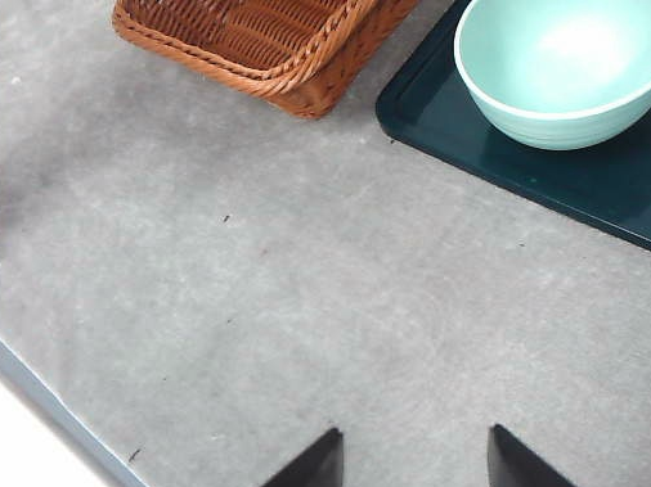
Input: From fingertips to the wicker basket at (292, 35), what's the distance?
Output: About 0.402 m.
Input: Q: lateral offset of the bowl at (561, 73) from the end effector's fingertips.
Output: Right by 0.092 m.
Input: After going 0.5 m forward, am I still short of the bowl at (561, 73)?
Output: No.
